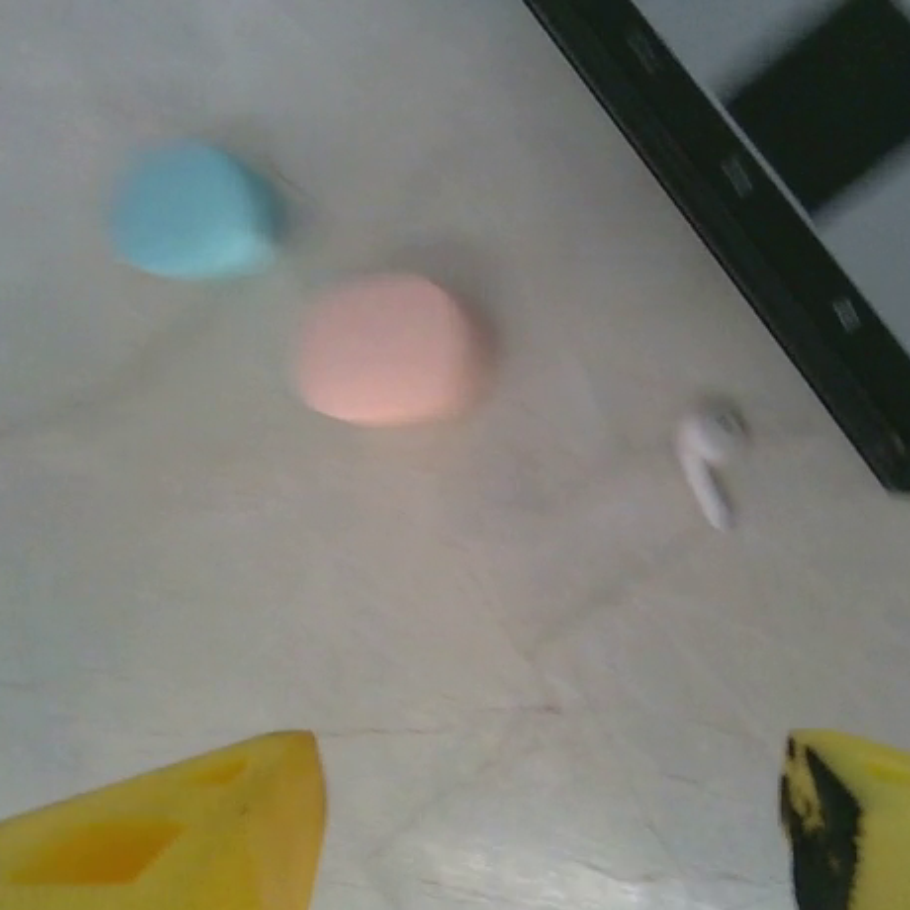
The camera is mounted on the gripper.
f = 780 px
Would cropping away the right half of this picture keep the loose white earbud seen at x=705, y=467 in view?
no
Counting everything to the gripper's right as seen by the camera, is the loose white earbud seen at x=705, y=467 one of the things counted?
yes
